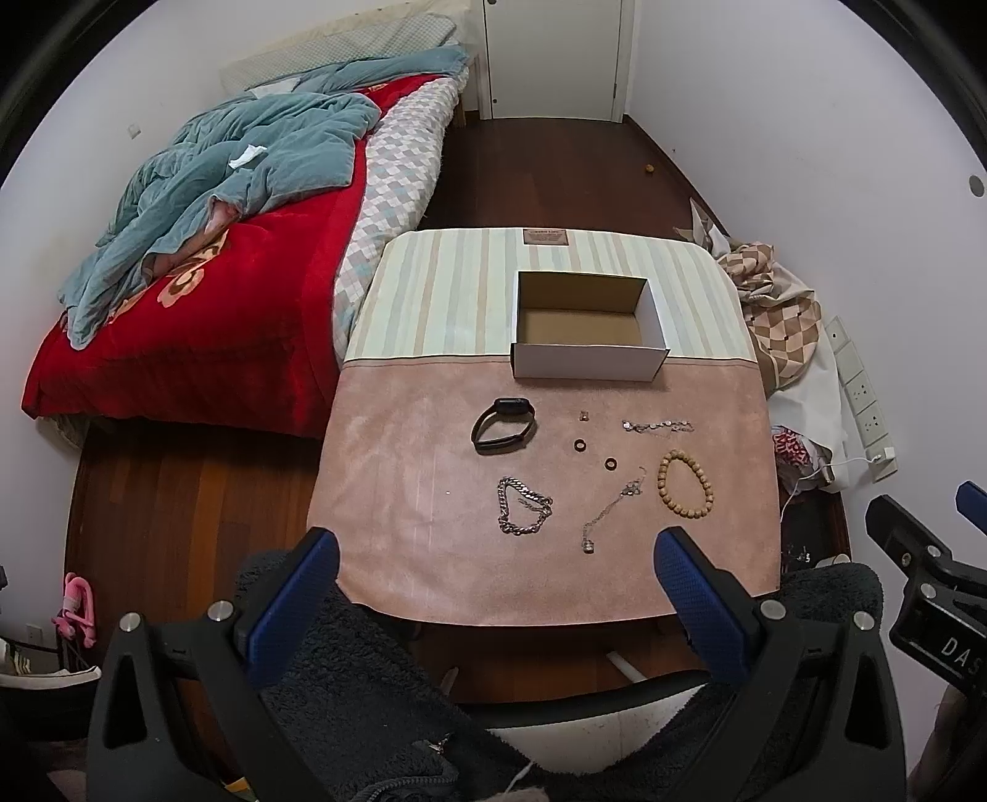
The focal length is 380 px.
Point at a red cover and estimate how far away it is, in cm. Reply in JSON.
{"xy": [227, 340], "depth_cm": 52.2}
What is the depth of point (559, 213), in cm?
134.7
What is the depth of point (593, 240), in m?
0.589
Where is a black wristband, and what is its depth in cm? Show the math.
Position in the image: (505, 408)
Endpoints: (473, 427), (535, 423)
Size in the image = sqrt((535 - 473)^2 + (427 - 423)^2) = 62 px
Real size ≈ 7.1 cm
Depth = focal length * real size / size in the image = 380 * 7.1 / 62 = 43.5 cm
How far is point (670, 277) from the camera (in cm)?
54.7
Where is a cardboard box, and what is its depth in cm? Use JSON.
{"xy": [577, 324], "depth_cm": 50.4}
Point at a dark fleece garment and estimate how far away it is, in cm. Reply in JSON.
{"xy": [355, 702], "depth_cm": 24.8}
